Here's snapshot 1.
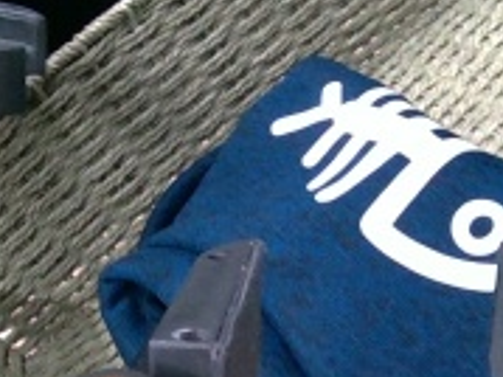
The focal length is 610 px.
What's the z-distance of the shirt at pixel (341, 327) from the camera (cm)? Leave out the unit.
20.4
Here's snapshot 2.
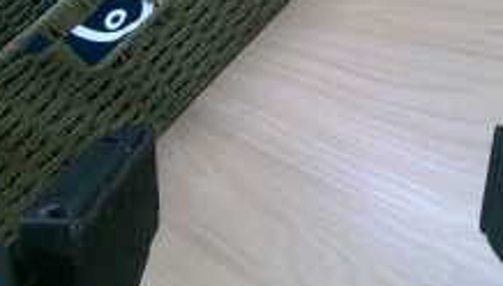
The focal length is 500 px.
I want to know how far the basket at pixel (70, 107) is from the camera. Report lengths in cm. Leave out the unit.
33.4
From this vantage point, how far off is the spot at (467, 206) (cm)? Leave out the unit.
23.7
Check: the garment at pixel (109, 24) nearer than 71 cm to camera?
yes
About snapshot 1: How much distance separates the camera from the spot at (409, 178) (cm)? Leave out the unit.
22.2
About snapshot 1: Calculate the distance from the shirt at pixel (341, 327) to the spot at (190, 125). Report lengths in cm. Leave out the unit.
15.8
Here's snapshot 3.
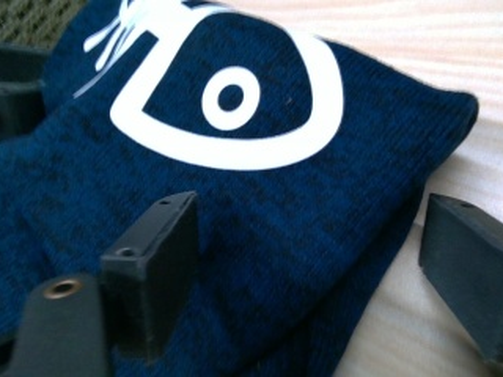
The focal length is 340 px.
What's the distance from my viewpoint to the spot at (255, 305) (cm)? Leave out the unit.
9.0
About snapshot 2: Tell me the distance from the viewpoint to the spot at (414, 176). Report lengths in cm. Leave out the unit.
26.0
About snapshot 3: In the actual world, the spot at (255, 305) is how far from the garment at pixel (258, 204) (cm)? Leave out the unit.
2.8
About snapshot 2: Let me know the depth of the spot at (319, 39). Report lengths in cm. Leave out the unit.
36.7
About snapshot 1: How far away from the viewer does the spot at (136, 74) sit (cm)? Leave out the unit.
30.0
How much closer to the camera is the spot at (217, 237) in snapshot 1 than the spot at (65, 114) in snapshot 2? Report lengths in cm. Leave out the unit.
8.4
